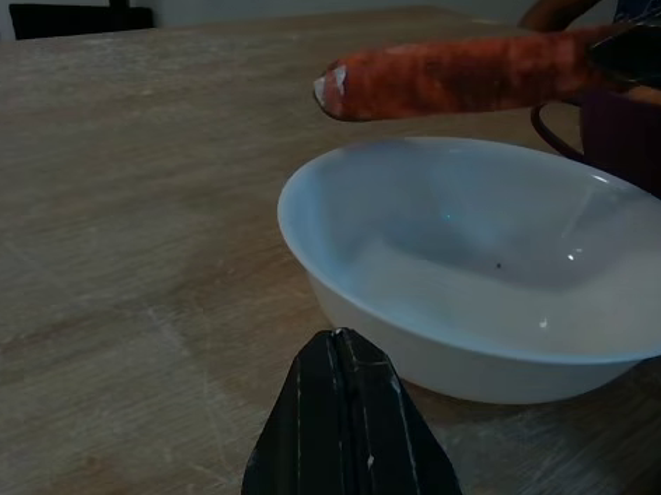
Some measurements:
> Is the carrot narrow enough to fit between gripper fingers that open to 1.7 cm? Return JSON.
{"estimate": false}
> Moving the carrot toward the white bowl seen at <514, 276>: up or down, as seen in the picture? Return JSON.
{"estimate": "down"}
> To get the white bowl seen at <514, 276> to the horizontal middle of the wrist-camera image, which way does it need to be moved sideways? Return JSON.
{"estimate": "left"}
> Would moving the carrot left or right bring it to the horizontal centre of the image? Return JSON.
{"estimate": "left"}
